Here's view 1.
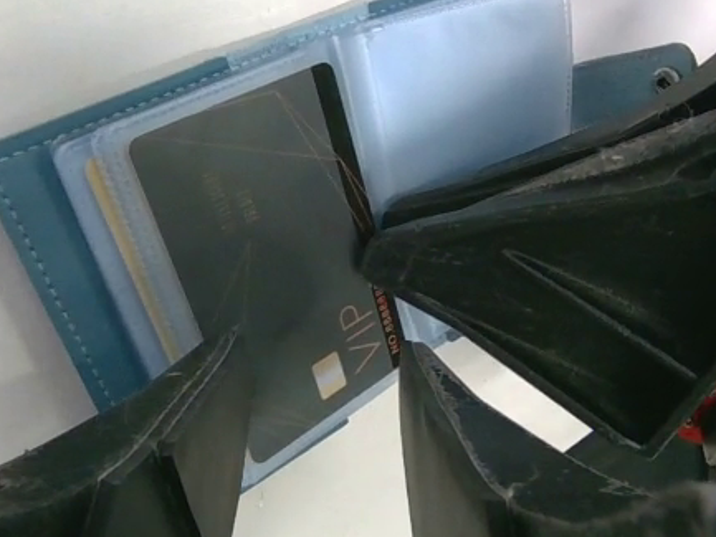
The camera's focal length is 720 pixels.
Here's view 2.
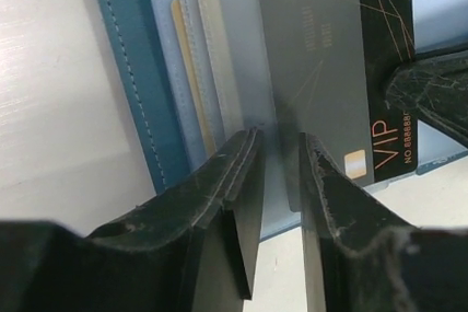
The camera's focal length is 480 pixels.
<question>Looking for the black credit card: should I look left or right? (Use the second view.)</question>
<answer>Right.</answer>
